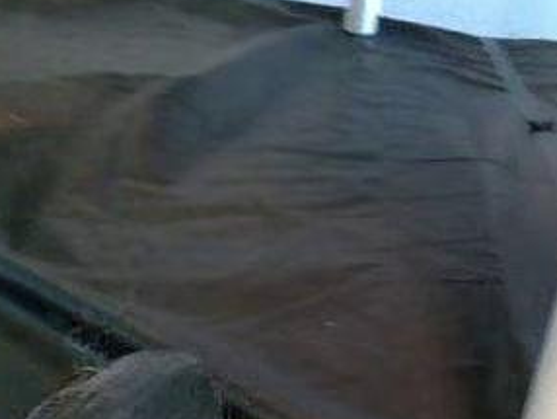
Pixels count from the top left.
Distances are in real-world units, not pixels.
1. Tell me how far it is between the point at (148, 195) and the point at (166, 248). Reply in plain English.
Between the point at (148, 195) and the point at (166, 248), the distance is 4.3 cm.
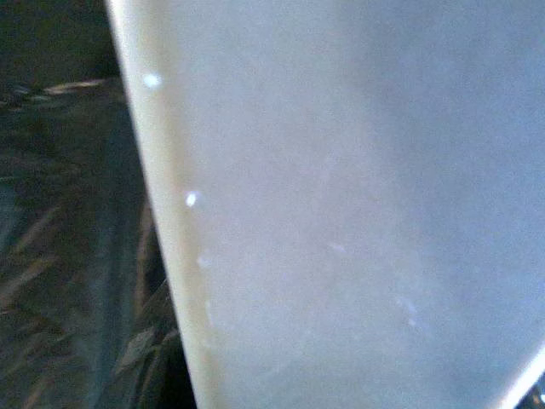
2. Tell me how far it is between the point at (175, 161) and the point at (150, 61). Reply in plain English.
Between the point at (175, 161) and the point at (150, 61), the distance is 3.2 cm.
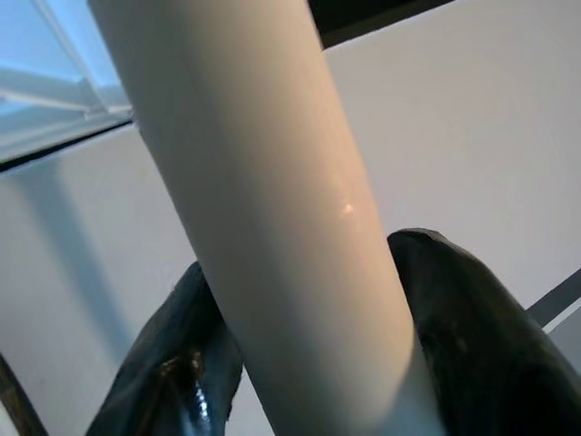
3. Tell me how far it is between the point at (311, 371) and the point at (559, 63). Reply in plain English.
Between the point at (311, 371) and the point at (559, 63), the distance is 110.5 cm.
